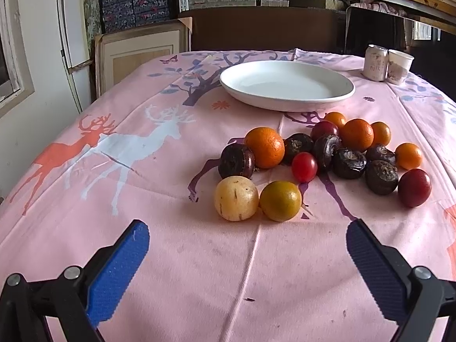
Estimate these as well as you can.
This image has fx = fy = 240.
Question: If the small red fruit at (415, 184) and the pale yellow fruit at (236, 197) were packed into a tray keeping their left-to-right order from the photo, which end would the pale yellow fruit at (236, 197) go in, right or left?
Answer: Left.

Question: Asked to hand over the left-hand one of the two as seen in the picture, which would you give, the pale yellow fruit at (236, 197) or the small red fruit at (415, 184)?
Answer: The pale yellow fruit.

